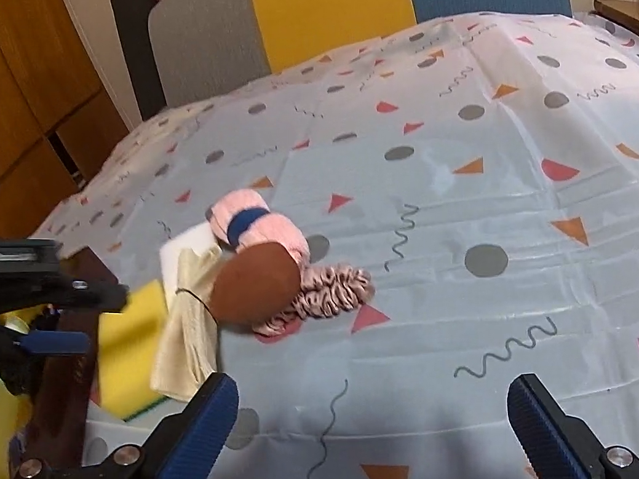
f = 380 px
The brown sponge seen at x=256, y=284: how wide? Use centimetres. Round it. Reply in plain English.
To fit around the brown sponge seen at x=256, y=284, the fingers should spread 5 cm.
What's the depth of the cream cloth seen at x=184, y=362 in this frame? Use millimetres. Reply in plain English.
Measured from the camera, the cream cloth seen at x=184, y=362 is 213 mm away.
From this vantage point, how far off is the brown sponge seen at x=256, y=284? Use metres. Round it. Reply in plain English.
The camera is separated from the brown sponge seen at x=256, y=284 by 0.23 m.
